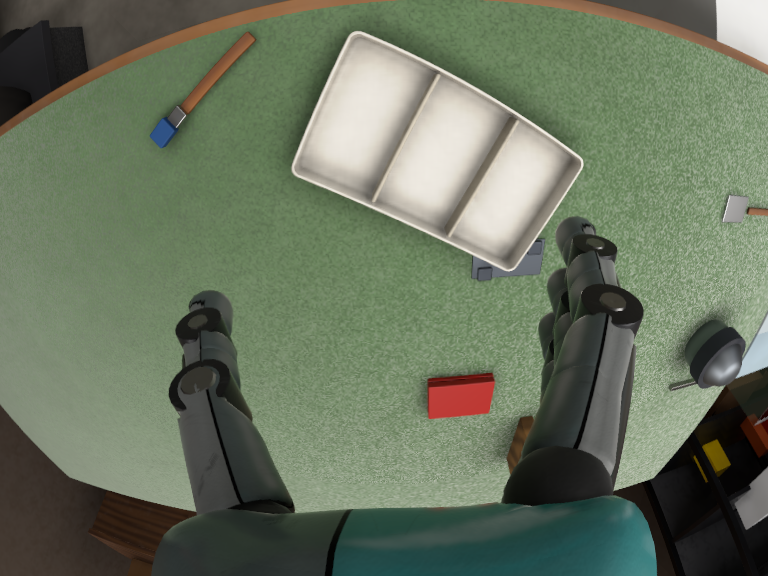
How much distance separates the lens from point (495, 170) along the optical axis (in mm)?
355

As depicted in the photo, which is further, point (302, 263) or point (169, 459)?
point (169, 459)

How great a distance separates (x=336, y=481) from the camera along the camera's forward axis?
2.373ft

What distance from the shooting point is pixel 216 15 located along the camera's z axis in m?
0.807

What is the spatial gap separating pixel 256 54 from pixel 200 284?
29.2 centimetres

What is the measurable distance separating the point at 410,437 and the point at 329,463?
189 millimetres

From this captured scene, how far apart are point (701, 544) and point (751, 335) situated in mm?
1531

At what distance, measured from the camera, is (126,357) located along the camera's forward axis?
522mm

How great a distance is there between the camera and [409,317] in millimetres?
466

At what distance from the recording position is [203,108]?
1.041ft

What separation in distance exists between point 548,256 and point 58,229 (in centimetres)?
68.6

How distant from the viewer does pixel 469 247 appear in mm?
385

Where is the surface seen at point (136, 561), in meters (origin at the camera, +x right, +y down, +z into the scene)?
(-1.308, 1.445, 1.225)

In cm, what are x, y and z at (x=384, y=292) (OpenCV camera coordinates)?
(0.1, 0.5, 44.5)

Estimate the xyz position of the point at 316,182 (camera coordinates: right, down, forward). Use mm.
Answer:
(-65, -101, 337)

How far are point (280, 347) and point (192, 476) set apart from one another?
451 mm

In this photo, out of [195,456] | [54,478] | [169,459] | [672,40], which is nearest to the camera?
[195,456]

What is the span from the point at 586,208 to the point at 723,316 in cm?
43.9

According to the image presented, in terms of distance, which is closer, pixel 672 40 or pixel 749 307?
pixel 672 40

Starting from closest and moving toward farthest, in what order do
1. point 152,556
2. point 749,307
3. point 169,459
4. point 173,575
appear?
point 173,575 → point 749,307 → point 169,459 → point 152,556

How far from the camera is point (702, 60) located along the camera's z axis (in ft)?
0.849

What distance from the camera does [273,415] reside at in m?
0.588
